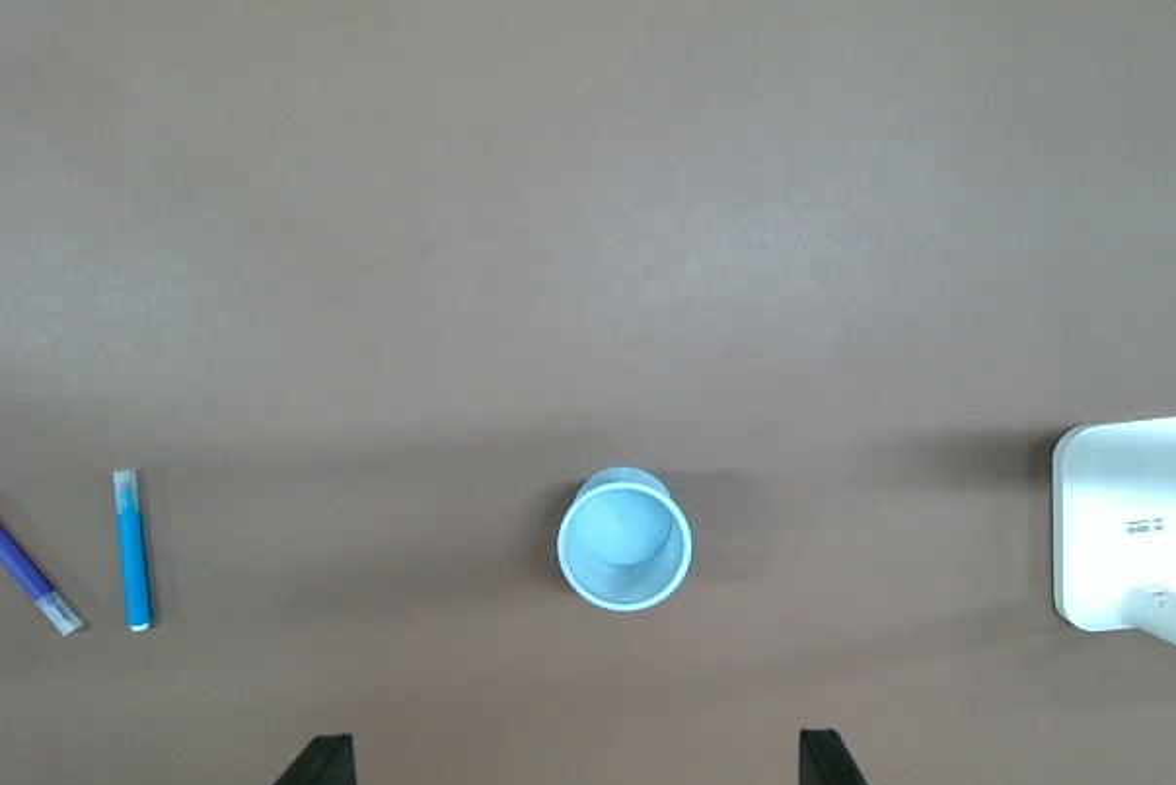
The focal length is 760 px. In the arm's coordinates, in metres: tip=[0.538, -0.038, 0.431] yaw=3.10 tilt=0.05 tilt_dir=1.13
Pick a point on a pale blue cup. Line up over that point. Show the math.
Pale blue cup: pixel (624, 538)
Spot straight below the gripper: (619, 454)
Gap right in the picture ≈ 0.003 m
Gap up in the picture ≈ -0.065 m
Picture right, in the arm's axes = (cos(yaw), sin(yaw)) = (cos(3.10), sin(3.10)) = (-0.999, 0.042)
Picture up, in the arm's axes = (-sin(yaw), cos(yaw)) = (-0.042, -0.999)
Move = gap right × picture right + gap up × picture up = 0.003 × (-0.999, 0.042) + (-0.065) × (-0.042, -0.999) = (0.000, 0.065) m
Goal = tip + move = (0.538, -0.038) + (0.000, 0.065) = (0.538, 0.027) m
Length of the move = √(0.000² + 0.065²) = 0.065 m
Lined up already (within 0.02 m)? 0.065 ≥ 0.02, so no
